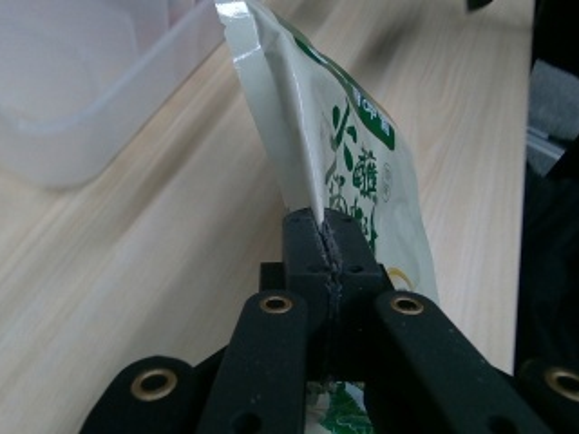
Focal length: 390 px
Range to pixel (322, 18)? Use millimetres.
It's roughly 302 mm from the lens.

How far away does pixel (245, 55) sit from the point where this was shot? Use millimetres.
Roughly 101 mm from the viewpoint.

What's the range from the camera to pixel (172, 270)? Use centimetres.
Somewhere near 17.5 cm.

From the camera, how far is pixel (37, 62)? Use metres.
That's 0.213 m.

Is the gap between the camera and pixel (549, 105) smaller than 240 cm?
yes

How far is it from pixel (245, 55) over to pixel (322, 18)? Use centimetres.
Roughly 23.2 cm in a straight line.

